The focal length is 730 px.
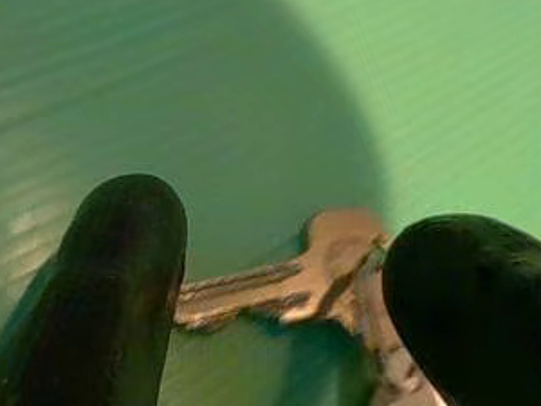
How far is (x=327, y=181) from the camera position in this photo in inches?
5.26

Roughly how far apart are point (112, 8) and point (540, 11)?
0.368ft

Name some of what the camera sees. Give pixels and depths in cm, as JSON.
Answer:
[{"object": "silvery key", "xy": [284, 284], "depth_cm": 11.7}]

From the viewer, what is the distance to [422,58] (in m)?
0.16

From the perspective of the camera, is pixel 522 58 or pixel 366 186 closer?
pixel 366 186

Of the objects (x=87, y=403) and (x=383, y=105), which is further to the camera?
(x=383, y=105)

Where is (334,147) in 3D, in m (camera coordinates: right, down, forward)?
(0.012, -0.011, 0.139)

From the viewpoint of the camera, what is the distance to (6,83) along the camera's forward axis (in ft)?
0.38

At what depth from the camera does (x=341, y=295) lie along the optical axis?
0.12m

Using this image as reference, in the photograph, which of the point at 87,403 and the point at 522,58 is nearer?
the point at 87,403

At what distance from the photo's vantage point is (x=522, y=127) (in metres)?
0.17

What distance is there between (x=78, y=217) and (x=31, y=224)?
1.8cm

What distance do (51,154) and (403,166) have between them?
6.7cm

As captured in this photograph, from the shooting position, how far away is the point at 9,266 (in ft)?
0.34

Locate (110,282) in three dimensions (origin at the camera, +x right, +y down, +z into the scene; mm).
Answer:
(-16, 8, 73)

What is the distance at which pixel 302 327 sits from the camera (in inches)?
4.72

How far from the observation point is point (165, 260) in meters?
0.09
